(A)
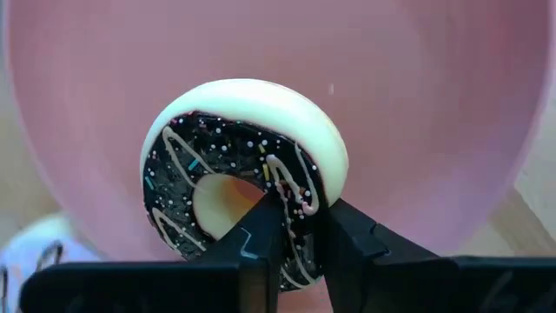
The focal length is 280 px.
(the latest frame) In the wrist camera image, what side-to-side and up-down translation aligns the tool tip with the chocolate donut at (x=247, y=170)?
2.0 centimetres to the left / 2.1 centimetres up
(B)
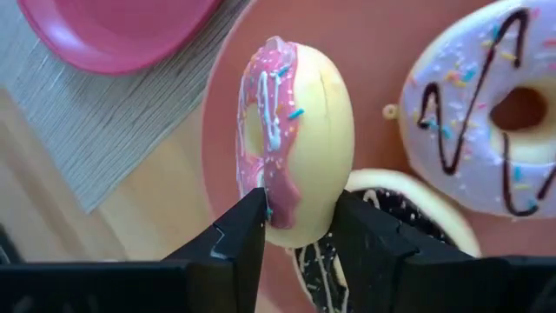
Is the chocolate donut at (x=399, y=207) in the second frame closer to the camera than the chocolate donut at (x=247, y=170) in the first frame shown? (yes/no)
no
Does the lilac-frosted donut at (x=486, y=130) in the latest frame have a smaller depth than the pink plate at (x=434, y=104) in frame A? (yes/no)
yes
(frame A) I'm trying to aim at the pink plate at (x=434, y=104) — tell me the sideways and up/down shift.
6.3 centimetres to the right / 3.2 centimetres up
